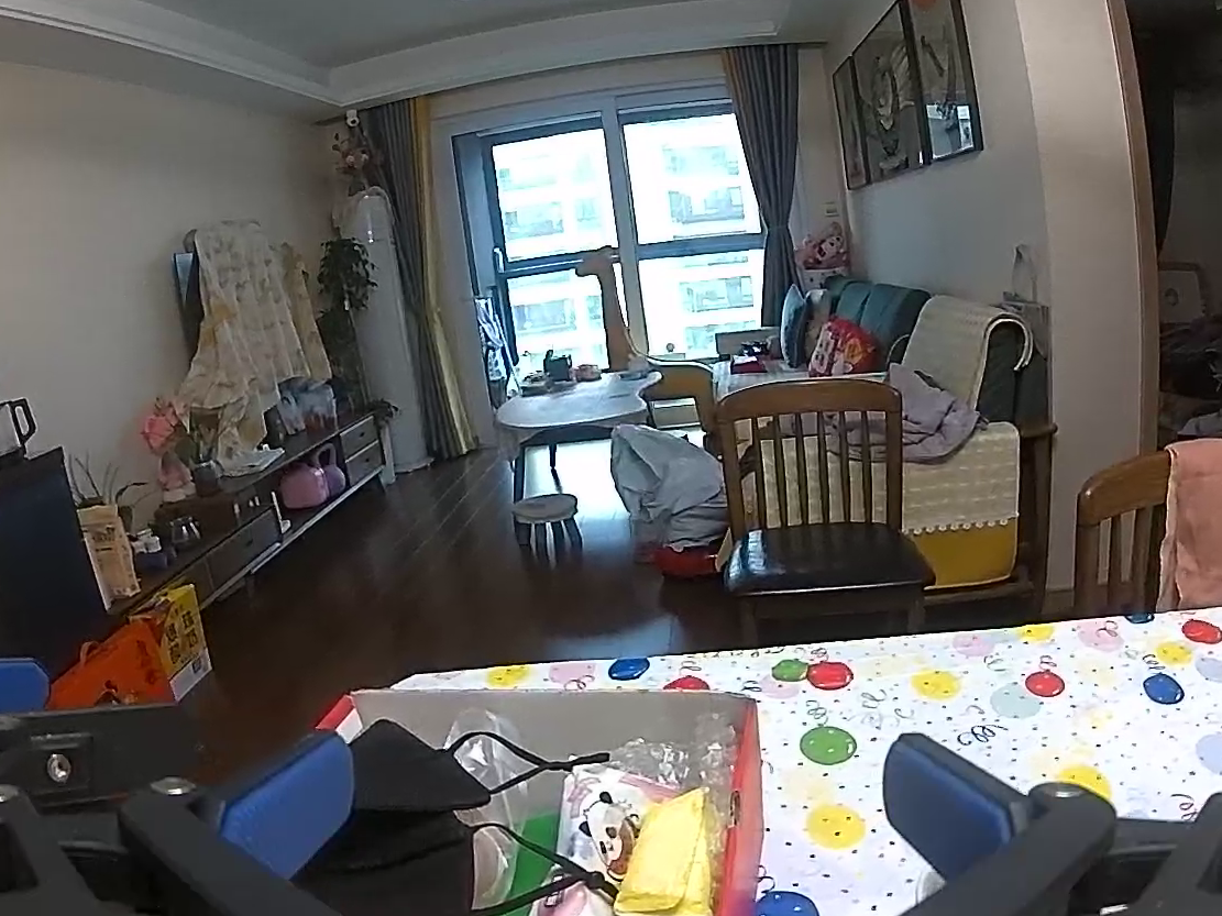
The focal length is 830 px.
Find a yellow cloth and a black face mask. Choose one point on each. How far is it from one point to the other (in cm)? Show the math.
Yellow cloth: pixel (667, 883), depth ~ 34.1 cm
Black face mask: pixel (397, 868), depth ~ 34.8 cm
Difference in the image plane ~ 12.3 cm
Depth difference = 34.8 - 34.1 = 0.7 cm
Distance = sqrt(difference in the image plane**2 + depth difference**2) = sqrt(12.3**2 + 0.7**2) = 12.3 cm
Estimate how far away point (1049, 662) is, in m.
0.630
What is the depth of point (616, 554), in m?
3.070
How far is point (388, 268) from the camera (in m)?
4.462
